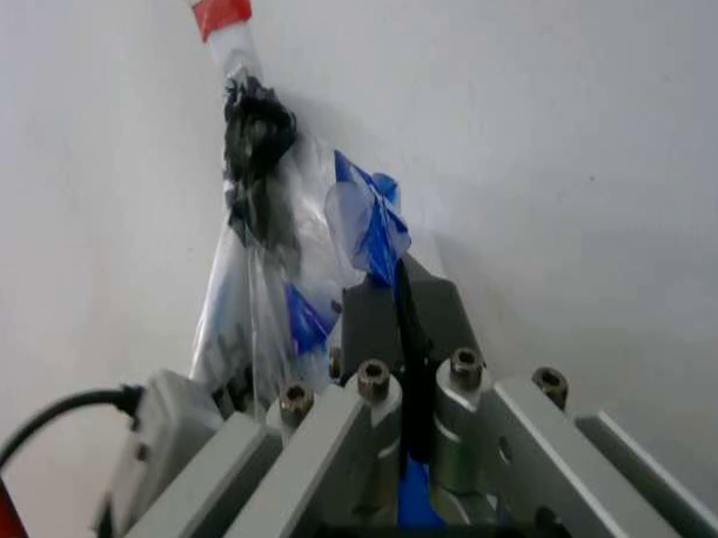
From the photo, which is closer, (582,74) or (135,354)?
(582,74)

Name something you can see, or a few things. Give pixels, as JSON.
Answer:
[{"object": "blue strip", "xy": [371, 227]}]

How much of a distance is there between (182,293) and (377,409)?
1.296 feet

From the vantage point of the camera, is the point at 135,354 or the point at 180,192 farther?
the point at 135,354

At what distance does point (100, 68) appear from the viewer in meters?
0.393

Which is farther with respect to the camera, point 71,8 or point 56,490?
point 56,490

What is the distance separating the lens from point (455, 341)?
0.326 ft

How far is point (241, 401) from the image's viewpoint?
34.7 centimetres

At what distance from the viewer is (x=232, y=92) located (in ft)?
1.063

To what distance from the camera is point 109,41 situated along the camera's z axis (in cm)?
38.1

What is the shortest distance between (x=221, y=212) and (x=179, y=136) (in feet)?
0.234

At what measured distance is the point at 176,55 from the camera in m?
0.357

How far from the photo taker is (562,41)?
0.251 meters

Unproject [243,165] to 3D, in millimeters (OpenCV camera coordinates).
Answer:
(-95, -64, 311)

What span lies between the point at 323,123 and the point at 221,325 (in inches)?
6.31

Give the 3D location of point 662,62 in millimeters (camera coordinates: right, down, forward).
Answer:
(187, -95, 236)

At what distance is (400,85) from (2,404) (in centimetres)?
78.8

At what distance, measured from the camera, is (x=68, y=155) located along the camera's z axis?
44.1 cm
